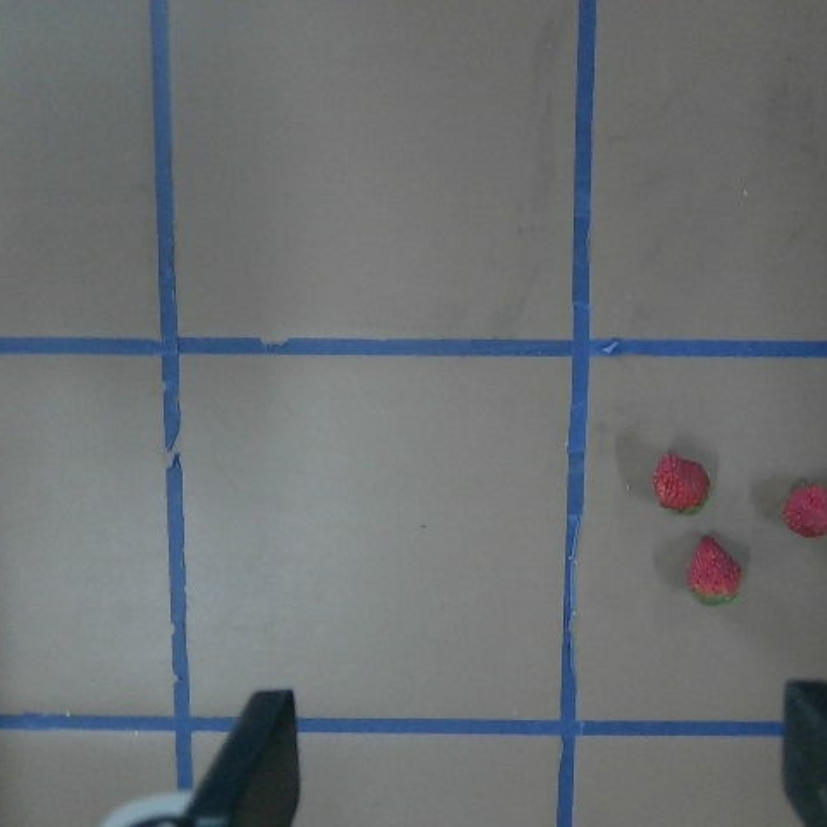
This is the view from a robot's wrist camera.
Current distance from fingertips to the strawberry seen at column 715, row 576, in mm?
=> 334 millimetres in a straight line.
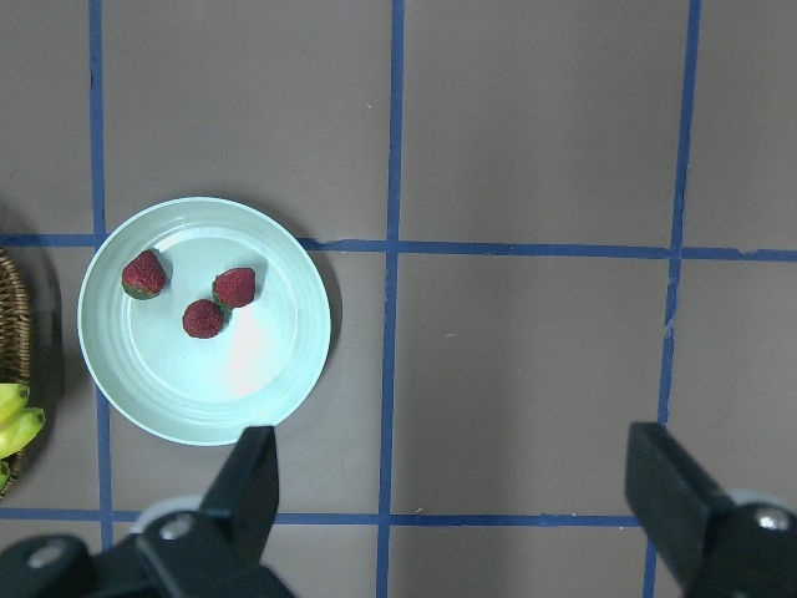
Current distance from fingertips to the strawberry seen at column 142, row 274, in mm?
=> 369 millimetres in a straight line.
